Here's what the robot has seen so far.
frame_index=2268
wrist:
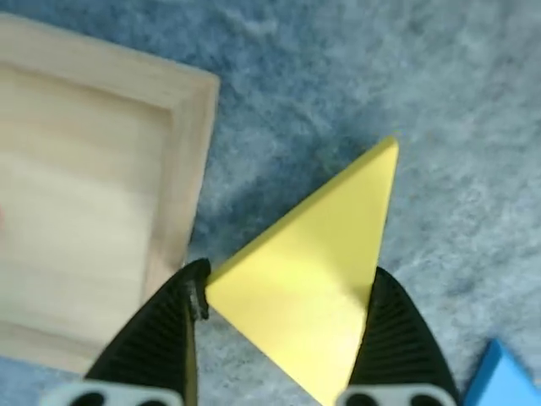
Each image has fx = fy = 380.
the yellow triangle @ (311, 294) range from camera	0.108 m
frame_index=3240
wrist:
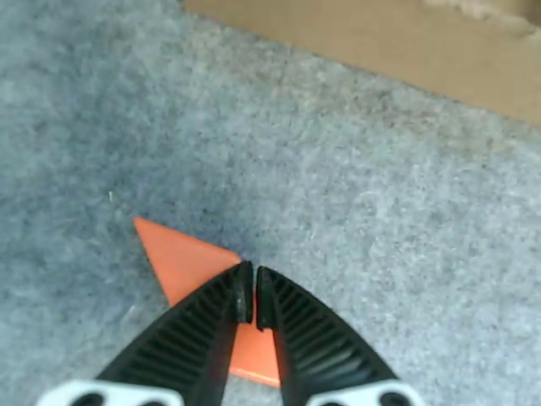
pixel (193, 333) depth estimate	0.092 m
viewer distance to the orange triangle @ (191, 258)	0.120 m
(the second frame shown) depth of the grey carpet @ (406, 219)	0.138 m
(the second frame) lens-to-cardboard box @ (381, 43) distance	0.119 m
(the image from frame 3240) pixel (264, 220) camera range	0.131 m
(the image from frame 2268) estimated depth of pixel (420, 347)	0.085 m
